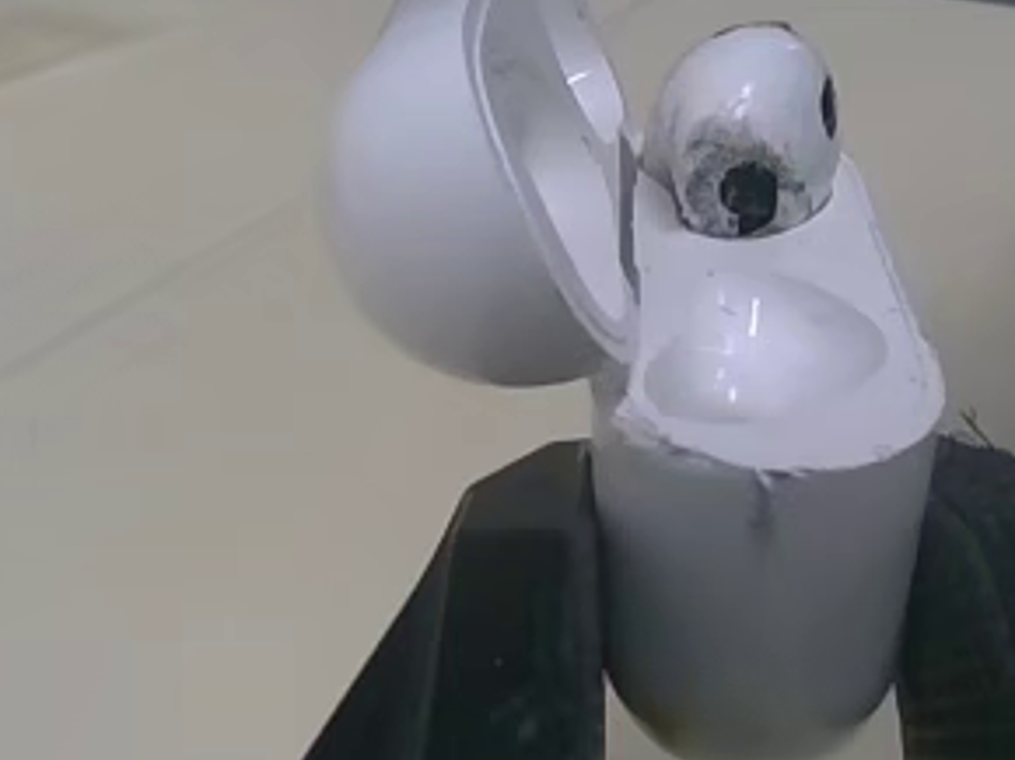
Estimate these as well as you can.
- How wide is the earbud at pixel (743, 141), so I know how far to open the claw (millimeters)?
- 11 millimeters
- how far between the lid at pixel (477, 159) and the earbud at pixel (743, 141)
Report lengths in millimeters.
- 18 millimeters
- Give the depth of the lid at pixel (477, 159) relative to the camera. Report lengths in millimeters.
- 73 millimeters
